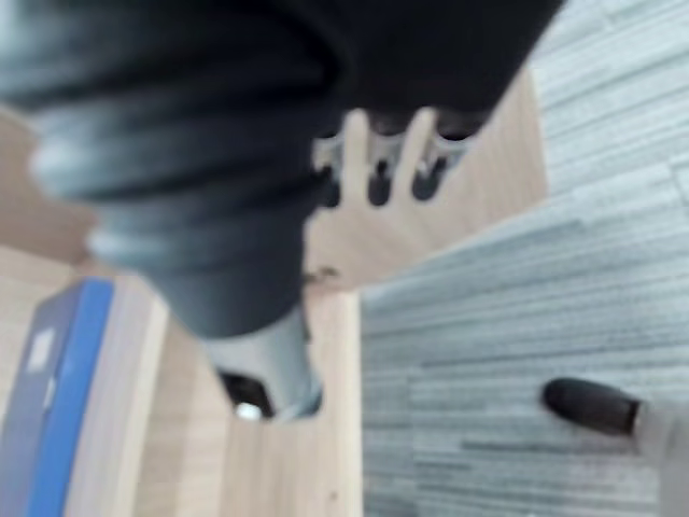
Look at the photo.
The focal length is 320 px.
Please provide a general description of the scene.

The view is blurry and shows a dark, ribbed object with a grey tip close to the camera. Behind it are pale wooden surfaces with a blue, folder-like item standing at the left. A grey, streaked floor covering fills the right side, where a dark, rounded tip on a pale shaft is also visible.

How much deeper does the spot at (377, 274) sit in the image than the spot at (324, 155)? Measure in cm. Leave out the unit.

58.8

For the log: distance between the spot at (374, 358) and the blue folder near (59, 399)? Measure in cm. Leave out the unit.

54.5

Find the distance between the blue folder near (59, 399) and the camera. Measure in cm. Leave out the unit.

41.7

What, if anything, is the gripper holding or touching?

No object can be clearly seen in the gripper's grasp.

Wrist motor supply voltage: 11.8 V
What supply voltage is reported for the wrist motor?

11.8 V

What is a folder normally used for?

Storing and organising papers

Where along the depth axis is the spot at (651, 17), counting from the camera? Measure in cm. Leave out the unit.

61.7

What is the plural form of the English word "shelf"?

The plural form of "shelf" is "shelves".

